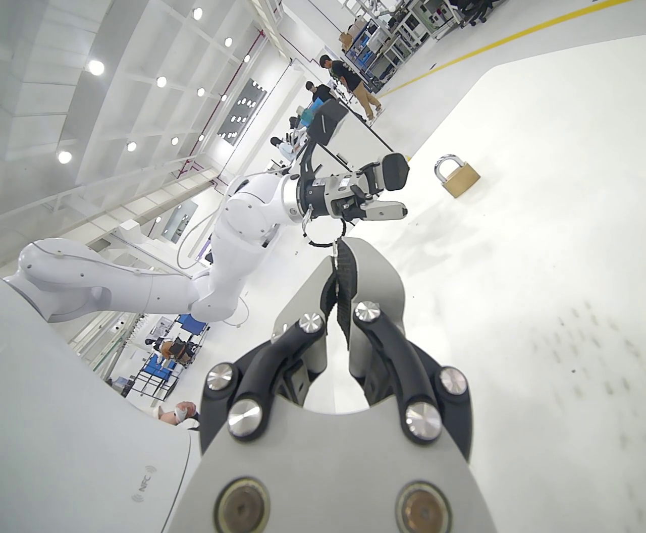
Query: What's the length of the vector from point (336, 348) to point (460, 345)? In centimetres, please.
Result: Looks like 21.6 centimetres.
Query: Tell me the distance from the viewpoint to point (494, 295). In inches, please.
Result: 8.8 inches.
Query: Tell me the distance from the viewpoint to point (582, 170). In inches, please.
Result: 8.4 inches or so.
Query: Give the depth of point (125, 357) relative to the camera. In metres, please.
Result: Depth: 4.167 metres.
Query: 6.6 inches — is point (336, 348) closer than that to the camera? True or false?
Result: false
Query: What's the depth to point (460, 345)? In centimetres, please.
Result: About 22.4 centimetres.
